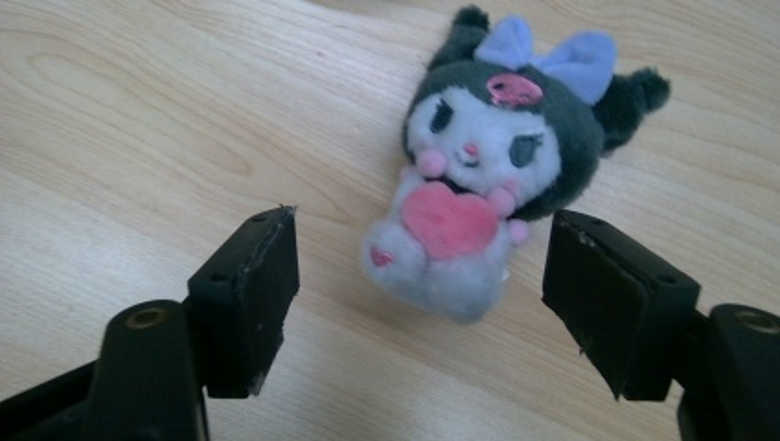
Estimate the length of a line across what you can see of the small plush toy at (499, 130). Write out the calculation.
Real size ≈ 11.3 cm
Opposite edges: (374, 279), (581, 33)
Apparent size = sqrt((581 - 374)^2 + (279 - 33)^2) = 322 px
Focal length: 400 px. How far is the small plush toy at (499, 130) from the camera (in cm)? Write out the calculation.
Depth = focal length * real size / apparent size = 400 * 11.3 / 322 = 14.0 cm
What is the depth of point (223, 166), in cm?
17.2
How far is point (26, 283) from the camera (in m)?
0.161
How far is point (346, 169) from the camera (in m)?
0.176
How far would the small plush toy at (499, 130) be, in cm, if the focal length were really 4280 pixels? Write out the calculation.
Depth = focal length * real size / apparent size = 4280 * 11.3 / 322 = 150.2 cm
